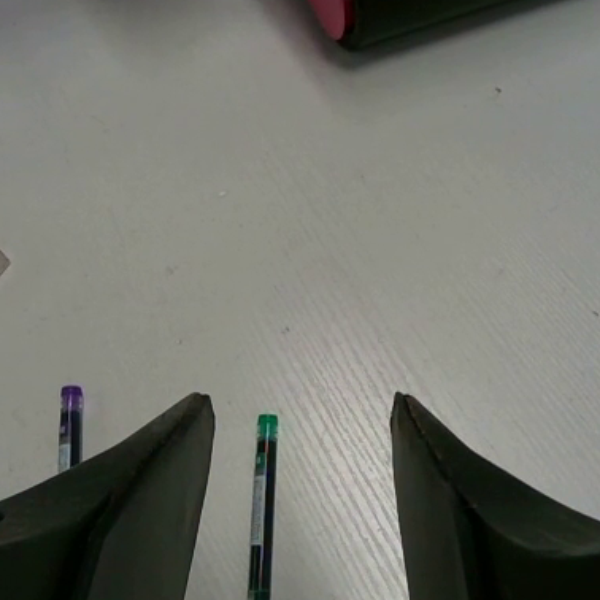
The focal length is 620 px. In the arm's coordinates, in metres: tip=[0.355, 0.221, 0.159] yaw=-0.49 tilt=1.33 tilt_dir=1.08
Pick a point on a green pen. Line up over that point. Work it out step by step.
Green pen: at (261, 538)
Going straight down, the gripper lands at: (305, 513)
Error right in the image: about -0.020 m
Error up in the image: about -0.012 m
Image right, in the arm's axes = (cos(yaw), sin(yaw)) = (cos(-0.49), sin(-0.49)) = (0.882, -0.471)
Image up, in the arm's axes = (-sin(yaw), cos(yaw)) = (0.471, 0.882)
Move = error right * image right + error up * image up = -0.020 * (0.882, -0.471) + (-0.012) * (0.471, 0.882) = (-0.023, -0.001) m
Goal = tip + move = (0.355, 0.221) + (-0.023, -0.001) = (0.332, 0.220) m
Distance to move = sqrt((-0.023)^2 + (-0.001)^2) = 0.023 m
Lined up before the move (within 0.02 m)? 0.023 >= 0.02, so no
